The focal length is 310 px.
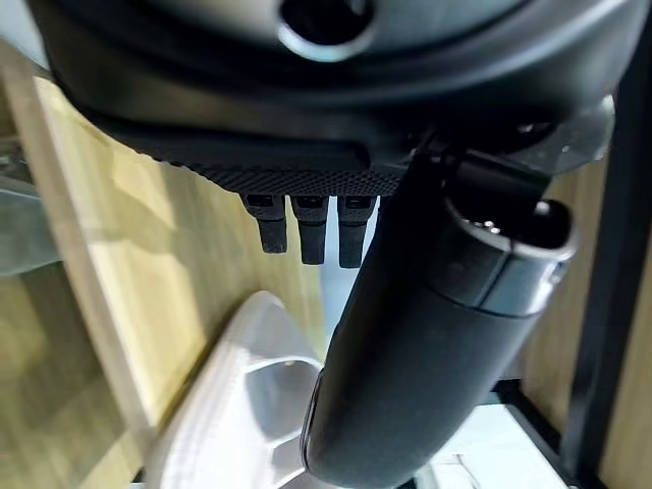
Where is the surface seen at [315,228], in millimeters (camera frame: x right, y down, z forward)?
(-13, -14, 154)

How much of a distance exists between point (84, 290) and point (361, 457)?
5.46 inches

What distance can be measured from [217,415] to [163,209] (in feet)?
0.40

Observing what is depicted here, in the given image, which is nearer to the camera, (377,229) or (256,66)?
(256,66)

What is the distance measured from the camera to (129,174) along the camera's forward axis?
0.16m

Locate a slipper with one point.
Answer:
[239, 408]

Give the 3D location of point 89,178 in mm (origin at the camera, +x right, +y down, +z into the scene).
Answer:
(-110, -34, 134)

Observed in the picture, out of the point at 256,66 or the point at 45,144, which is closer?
the point at 256,66

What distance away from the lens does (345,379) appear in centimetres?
7.4

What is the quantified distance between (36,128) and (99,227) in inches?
1.71

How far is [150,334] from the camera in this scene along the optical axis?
6.55 inches

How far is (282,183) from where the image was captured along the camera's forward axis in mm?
82

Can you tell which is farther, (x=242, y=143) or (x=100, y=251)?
(x=100, y=251)

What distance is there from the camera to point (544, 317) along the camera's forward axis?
14.87 inches

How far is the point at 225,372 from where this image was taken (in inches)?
7.53

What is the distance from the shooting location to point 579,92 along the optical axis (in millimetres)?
45

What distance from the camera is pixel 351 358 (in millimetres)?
71

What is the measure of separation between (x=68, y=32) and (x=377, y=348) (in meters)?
0.07
